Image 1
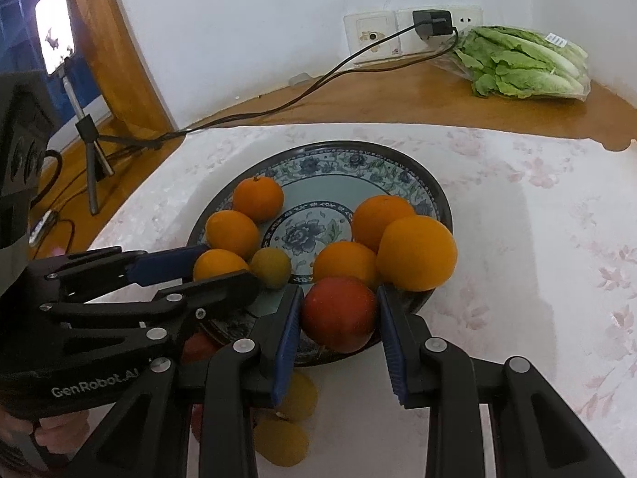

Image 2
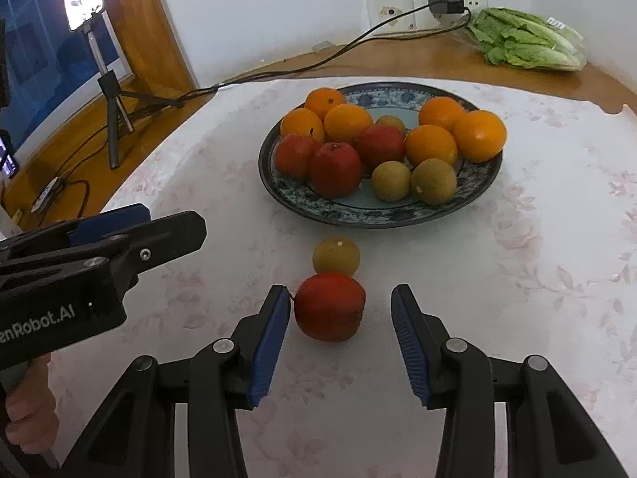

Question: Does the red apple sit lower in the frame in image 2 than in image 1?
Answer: no

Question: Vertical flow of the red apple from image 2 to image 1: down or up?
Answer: down

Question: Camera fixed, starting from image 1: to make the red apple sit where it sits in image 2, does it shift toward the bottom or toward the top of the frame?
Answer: toward the top

